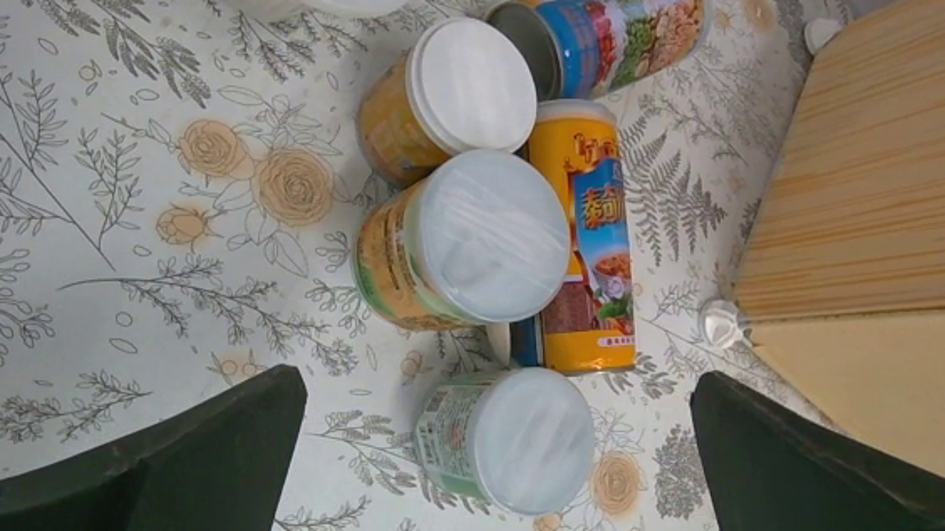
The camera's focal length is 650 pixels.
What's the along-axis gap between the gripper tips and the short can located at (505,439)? Looking down the gripper's axis, the fingertips are behind the short can located at (505,439) by 5.9 cm.
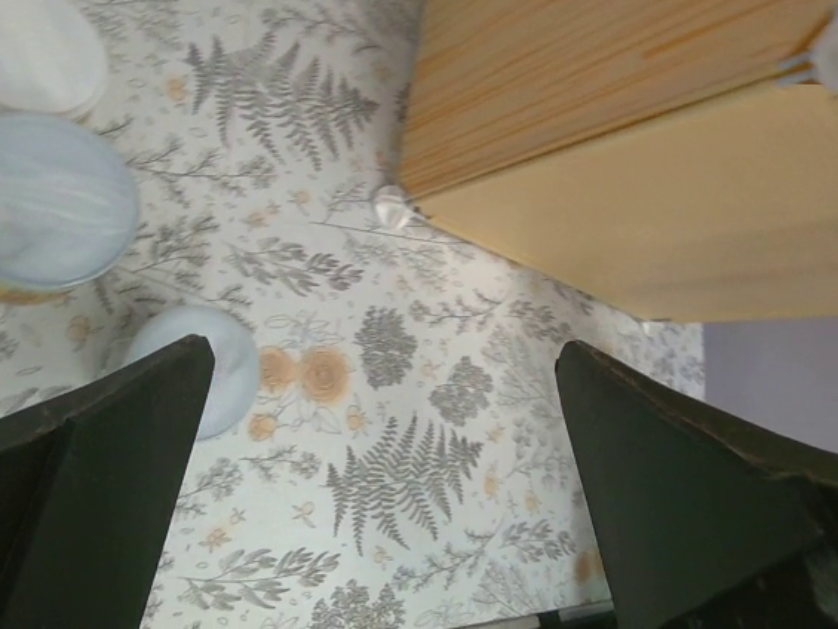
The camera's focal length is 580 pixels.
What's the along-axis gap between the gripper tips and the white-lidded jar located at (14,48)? Looking down the gripper's axis, the fingertips are behind the white-lidded jar located at (14,48) by 15.5 cm.
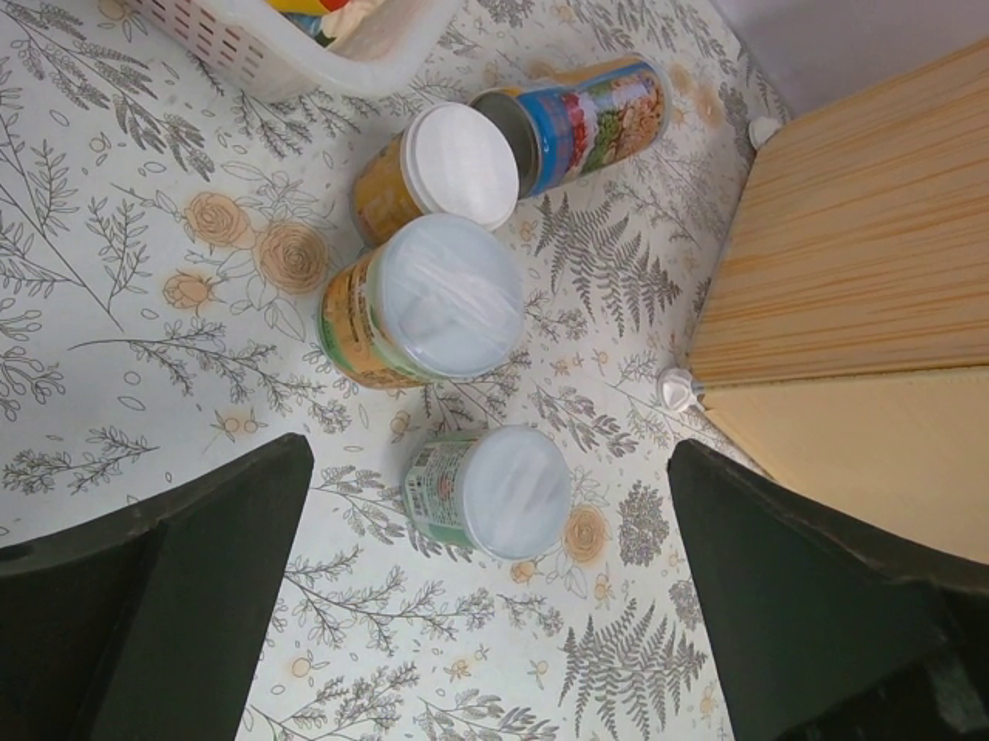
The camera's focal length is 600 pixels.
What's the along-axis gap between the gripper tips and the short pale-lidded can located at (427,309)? Looking down the gripper's axis, the fingertips are behind the short pale-lidded can located at (427,309) by 10.9 cm.
